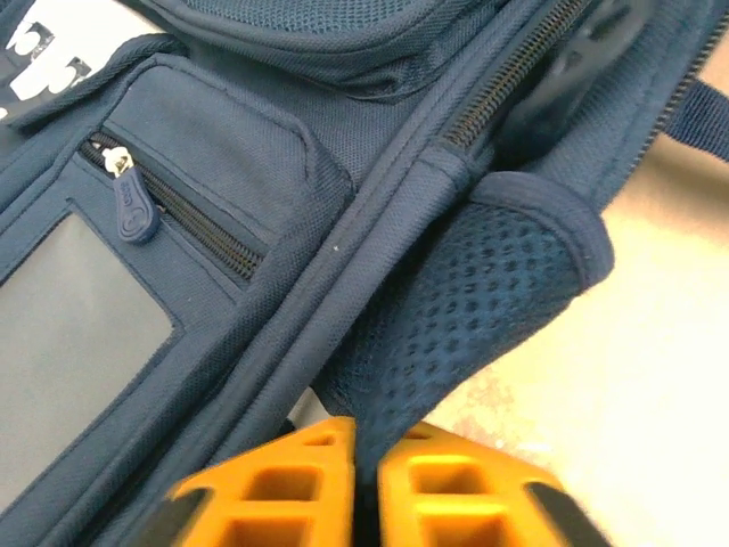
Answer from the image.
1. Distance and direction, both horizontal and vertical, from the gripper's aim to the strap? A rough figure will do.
Move the gripper 9 cm to the right and 6 cm up.
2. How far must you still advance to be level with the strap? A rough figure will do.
Roughly 6 cm.
